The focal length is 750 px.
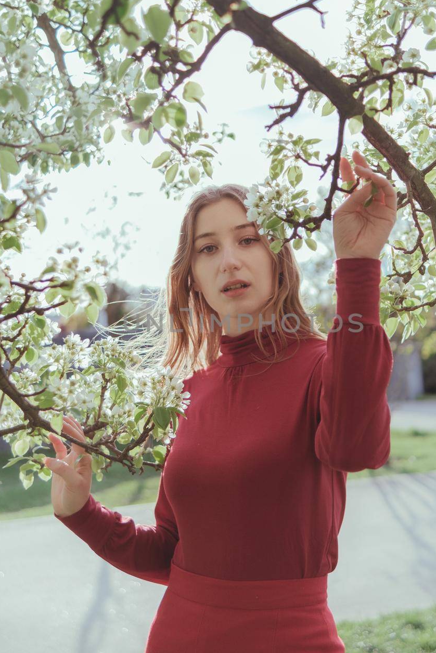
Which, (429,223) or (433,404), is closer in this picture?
(429,223)

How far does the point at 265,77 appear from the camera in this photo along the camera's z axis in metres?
1.67

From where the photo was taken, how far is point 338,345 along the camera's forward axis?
1223mm

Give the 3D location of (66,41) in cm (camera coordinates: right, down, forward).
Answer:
(-39, -74, 196)

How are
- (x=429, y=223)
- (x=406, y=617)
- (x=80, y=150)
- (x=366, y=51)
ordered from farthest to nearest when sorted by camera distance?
(x=406, y=617), (x=429, y=223), (x=366, y=51), (x=80, y=150)

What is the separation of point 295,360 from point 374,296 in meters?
0.46

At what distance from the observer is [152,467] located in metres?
1.68

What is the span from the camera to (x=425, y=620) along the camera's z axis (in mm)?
4397

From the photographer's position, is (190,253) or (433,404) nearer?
(190,253)

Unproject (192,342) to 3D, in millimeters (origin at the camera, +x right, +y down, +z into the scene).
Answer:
(-71, 45, 2127)

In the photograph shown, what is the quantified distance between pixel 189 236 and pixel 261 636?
0.94 m

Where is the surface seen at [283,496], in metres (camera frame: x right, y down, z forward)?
(0.13, 0.34, 1.52)

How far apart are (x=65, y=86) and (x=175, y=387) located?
1.97ft

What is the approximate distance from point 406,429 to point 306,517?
484 inches

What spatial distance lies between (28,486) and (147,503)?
5.99 m

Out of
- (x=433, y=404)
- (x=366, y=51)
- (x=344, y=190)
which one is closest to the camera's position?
(x=344, y=190)

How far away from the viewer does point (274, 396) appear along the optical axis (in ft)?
5.27

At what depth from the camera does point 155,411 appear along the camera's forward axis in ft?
4.67

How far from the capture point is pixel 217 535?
1.58m

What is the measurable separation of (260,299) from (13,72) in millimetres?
846

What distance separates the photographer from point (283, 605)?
1.50 meters

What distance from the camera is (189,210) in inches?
74.9

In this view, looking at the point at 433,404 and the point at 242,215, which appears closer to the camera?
the point at 242,215
